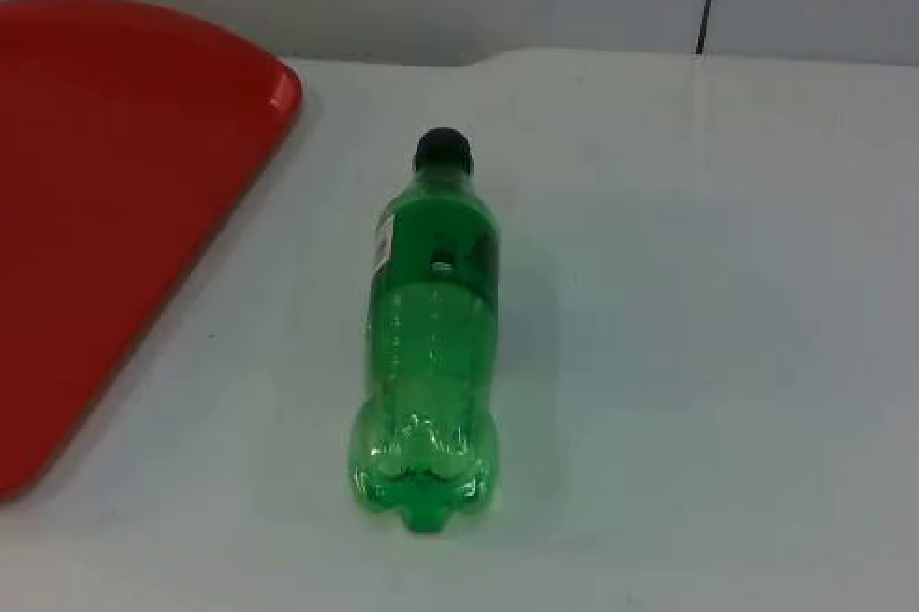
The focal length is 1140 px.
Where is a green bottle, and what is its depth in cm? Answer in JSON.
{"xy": [422, 444], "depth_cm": 45.0}
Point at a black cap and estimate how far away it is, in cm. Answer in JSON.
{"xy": [442, 145], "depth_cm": 59.6}
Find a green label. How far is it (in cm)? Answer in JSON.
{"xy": [438, 238], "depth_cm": 51.6}
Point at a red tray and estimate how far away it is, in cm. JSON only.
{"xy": [53, 150], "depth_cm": 65.6}
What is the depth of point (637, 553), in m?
0.477
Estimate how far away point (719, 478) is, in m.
0.502
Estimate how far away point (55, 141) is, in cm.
66.3
